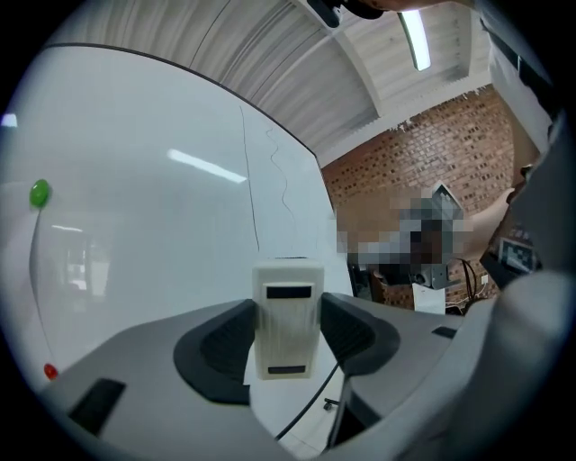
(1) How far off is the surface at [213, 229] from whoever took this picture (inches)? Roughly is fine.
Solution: approximately 9 inches
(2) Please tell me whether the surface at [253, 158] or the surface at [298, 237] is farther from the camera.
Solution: the surface at [298, 237]
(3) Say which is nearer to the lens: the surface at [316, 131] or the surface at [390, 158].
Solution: the surface at [390, 158]
